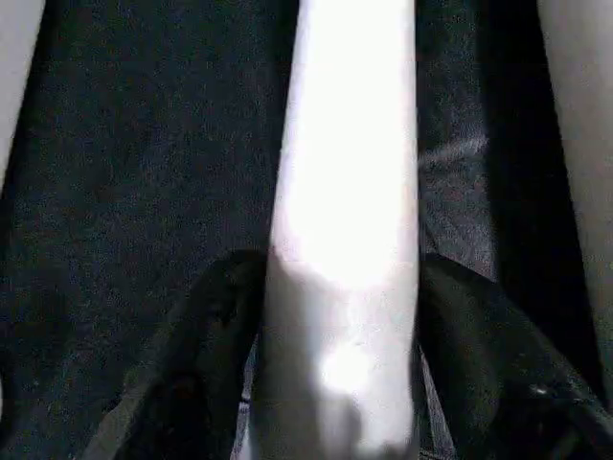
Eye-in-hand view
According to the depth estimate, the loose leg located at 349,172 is 9.4 cm from the camera.
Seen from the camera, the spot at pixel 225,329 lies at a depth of 7.4 cm.
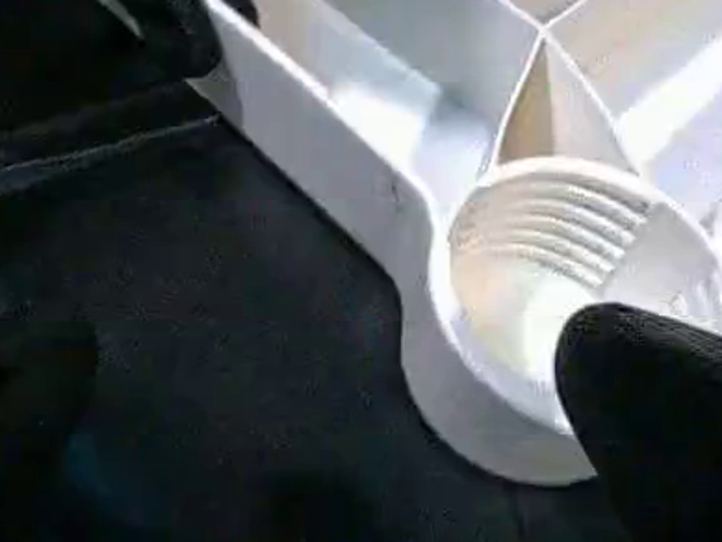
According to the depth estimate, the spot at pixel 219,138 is 19.8 cm from the camera.
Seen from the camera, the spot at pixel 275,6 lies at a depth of 22.7 cm.
